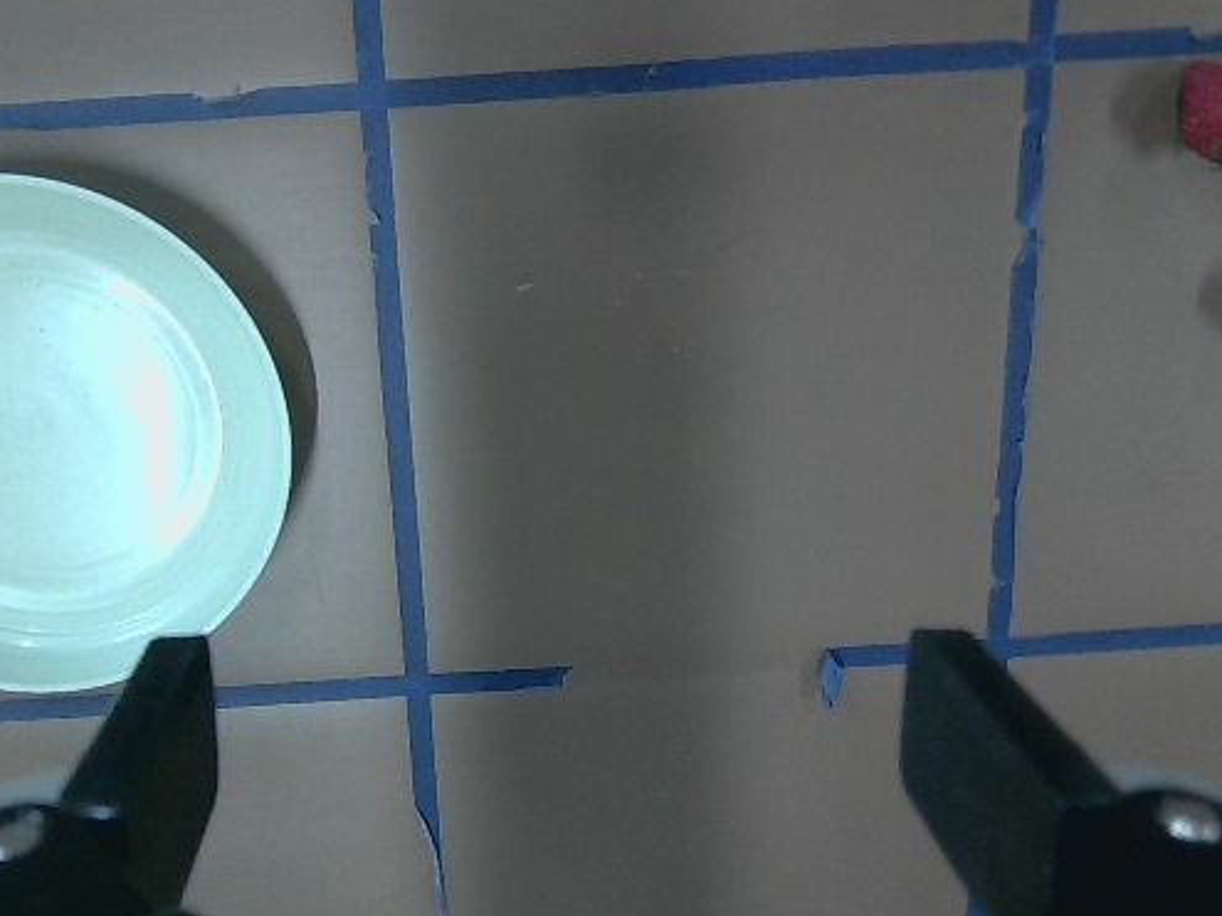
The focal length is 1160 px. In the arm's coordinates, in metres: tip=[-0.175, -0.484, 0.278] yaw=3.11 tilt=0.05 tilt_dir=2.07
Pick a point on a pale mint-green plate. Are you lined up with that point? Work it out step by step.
Pale mint-green plate: at (18, 423)
Where the gripper would land: (499, 296)
Gap right in the image ≈ -0.184 m
Gap up in the image ≈ -0.044 m
Image right, in the arm's axes = (cos(yaw), sin(yaw)) = (cos(3.11), sin(3.11)) = (-1.000, 0.032)
Image up, in the arm's axes = (-sin(yaw), cos(yaw)) = (-0.032, -1.000)
Move = gap right · image right + gap up · image up = -0.184 · (-1.000, 0.032) + (-0.044) · (-0.032, -1.000) = (0.185, 0.038) m
New position = tip + move = (-0.175, -0.484) + (0.185, 0.038) = (0.010, -0.446) m
Length of the move = √(0.185² + 0.038²) = 0.189 m
Lined up (within 0.02 m)? 0.189 ≥ 0.02, so no
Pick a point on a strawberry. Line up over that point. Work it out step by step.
Strawberry: at (1198, 99)
Where the gripper would land: (499, 296)
Gap right in the image ≈ 0.244 m
Gap up in the image ≈ 0.069 m
Image right, in the arm's axes = (cos(yaw), sin(yaw)) = (cos(3.11), sin(3.11)) = (-1.000, 0.032)
Image up, in the arm's axes = (-sin(yaw), cos(yaw)) = (-0.032, -1.000)
Move = gap right · image right + gap up · image up = 0.244 · (-1.000, 0.032) + 0.069 · (-0.032, -1.000) = (-0.246, -0.061) m
New position = tip + move = (-0.175, -0.484) + (-0.246, -0.061) = (-0.421, -0.545) m
Length of the move = √((-0.246)² + (-0.061)²) = 0.253 m
Lined up already (within 0.02 m)? 0.253 ≥ 0.02, so no
